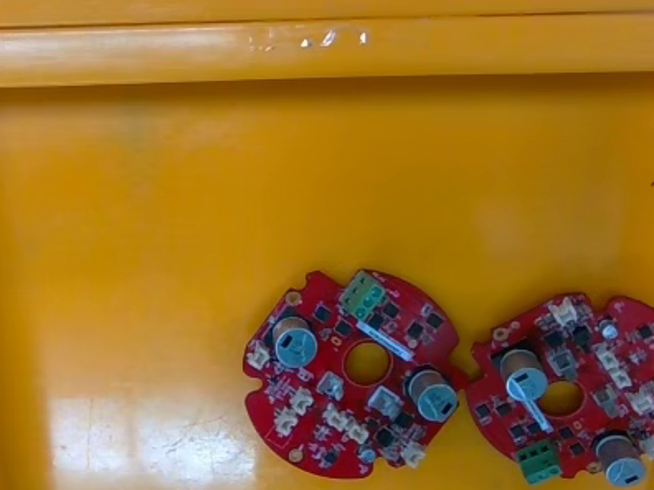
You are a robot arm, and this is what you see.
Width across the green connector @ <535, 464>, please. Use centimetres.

1.5 cm.

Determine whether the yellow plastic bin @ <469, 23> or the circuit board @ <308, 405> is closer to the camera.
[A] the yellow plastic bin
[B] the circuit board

A

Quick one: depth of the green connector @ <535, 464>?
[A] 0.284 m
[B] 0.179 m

A

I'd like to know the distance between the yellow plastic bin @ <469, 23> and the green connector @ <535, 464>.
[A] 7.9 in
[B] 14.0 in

A

